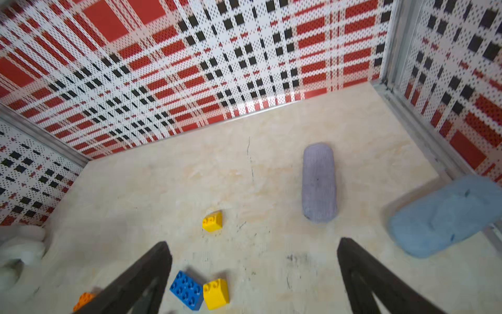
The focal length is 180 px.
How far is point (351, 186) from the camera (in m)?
0.345
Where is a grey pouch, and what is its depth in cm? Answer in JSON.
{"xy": [319, 182], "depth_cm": 32.9}
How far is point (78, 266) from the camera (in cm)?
44.5
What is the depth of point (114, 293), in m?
0.061
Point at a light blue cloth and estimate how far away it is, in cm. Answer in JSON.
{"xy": [445, 217], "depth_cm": 24.5}
